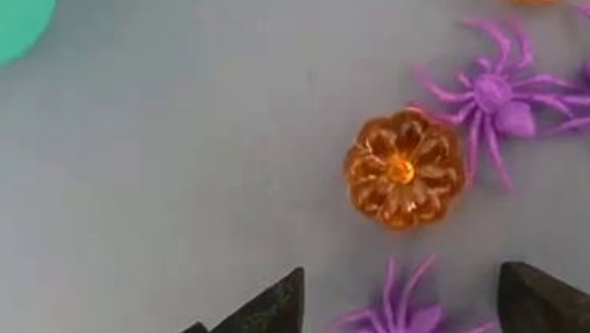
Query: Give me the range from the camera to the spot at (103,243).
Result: 11.0 cm
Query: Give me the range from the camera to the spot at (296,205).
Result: 10.1 cm
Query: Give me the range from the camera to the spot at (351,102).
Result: 9.7 cm
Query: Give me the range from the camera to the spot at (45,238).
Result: 11.3 cm
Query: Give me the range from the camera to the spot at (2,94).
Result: 11.3 cm
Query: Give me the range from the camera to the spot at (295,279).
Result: 9.4 cm
